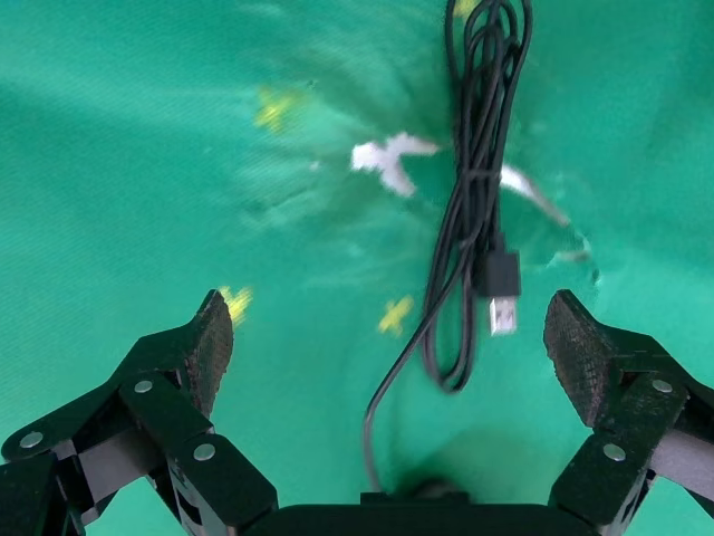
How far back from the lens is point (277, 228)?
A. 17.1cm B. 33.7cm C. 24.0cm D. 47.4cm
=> A. 17.1cm
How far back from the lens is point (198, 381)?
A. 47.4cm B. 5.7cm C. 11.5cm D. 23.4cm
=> C. 11.5cm
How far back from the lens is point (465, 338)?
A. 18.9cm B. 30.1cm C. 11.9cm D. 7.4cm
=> A. 18.9cm
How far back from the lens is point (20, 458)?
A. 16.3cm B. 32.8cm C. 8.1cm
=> C. 8.1cm
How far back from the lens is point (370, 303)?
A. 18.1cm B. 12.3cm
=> A. 18.1cm
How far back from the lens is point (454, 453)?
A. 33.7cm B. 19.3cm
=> B. 19.3cm
